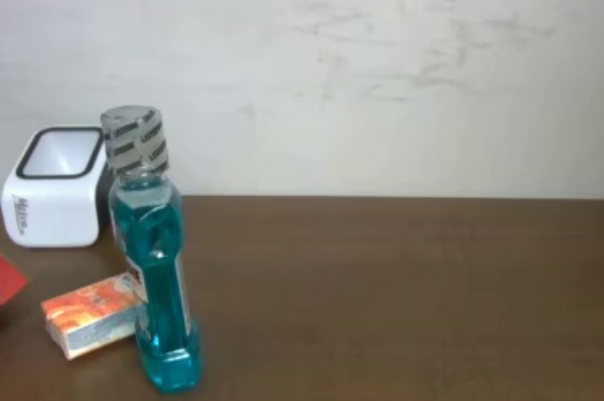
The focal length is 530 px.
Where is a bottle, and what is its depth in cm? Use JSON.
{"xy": [144, 199], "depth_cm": 27.9}
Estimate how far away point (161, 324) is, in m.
0.32
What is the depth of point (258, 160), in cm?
61.6
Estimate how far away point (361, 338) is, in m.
0.39
